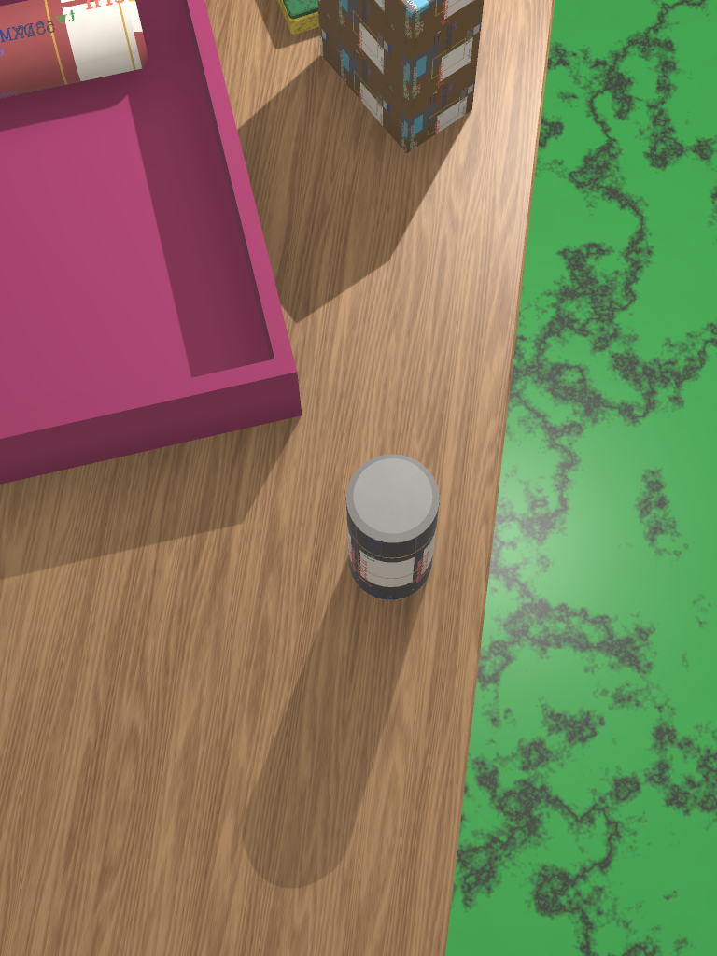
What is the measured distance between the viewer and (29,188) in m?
1.160

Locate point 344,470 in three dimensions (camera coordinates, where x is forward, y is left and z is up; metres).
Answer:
(1.094, 0.009, 0.005)

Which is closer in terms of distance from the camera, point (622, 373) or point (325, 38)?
point (325, 38)

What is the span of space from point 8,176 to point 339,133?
0.232 metres

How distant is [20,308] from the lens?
3.708ft

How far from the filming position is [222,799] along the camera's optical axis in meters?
1.025

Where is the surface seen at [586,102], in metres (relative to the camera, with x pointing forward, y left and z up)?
(2.056, -0.281, 0.462)

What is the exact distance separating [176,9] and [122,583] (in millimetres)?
428

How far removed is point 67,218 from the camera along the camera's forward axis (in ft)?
3.780

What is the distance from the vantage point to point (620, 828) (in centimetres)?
176.8

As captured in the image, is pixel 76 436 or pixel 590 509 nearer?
pixel 76 436

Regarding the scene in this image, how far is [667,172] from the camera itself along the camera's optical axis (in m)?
2.024

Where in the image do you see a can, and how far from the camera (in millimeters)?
(391, 526), 941 millimeters

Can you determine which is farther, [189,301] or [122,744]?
[189,301]

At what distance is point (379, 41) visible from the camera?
1085 mm

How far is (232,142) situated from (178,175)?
0.281 ft

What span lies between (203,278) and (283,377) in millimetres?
135

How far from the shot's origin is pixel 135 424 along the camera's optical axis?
1053 mm
